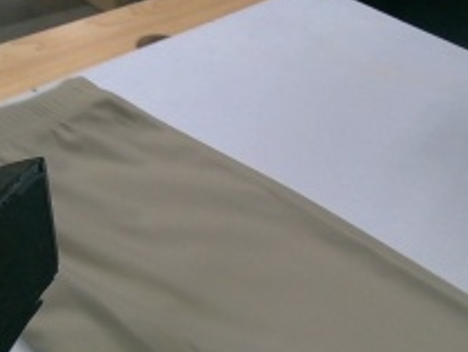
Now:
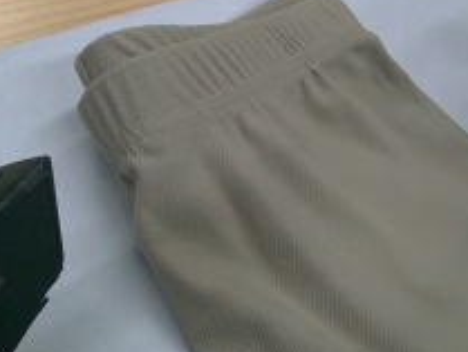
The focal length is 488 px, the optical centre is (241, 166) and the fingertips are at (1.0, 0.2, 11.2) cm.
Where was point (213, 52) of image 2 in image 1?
out of view
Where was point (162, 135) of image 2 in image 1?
out of view
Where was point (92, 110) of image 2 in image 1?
out of view
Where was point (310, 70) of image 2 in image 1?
[59, 123]
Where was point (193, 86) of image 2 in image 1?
out of view
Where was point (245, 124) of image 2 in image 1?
[1, 158]
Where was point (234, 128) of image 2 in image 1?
out of view
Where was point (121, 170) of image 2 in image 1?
out of view
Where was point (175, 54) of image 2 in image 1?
out of view
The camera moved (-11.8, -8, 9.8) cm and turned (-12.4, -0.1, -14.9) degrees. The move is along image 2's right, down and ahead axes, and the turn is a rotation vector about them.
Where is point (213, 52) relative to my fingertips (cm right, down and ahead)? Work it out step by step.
Match in image 1: out of view, so can't triangulate
Estimated depth ≈ 16.9 cm
Right of the camera = (x - centre x) · depth / focal length = (213 - 241) · 16.9 / 488 = -1.0 cm
Down from the camera = (y - centre y) · depth / focal length = (52 - 166) · 16.9 / 488 = -3.9 cm
From the fingertips = (right, down, depth) - fingertips = (-1.0, -3.9, 16.9) - (1.0, 0.2, 11.2) = (-2.0, -4.1, 5.7) cm
Between the fingers? no
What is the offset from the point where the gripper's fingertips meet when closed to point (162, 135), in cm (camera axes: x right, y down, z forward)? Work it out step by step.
Match in image 1: out of view, so can't triangulate
Estimated depth ≈ 14.8 cm
Right of the camera = (x - centre x) · depth / focal length = (162 - 241) · 14.8 / 488 = -2.4 cm
Down from the camera = (y - centre y) · depth / focal length = (135 - 166) · 14.8 / 488 = -0.9 cm
From the fingertips = (right, down, depth) - fingertips = (-2.4, -0.9, 14.8) - (1.0, 0.2, 11.2) = (-3.4, -1.1, 3.6) cm
Between the fingers? no
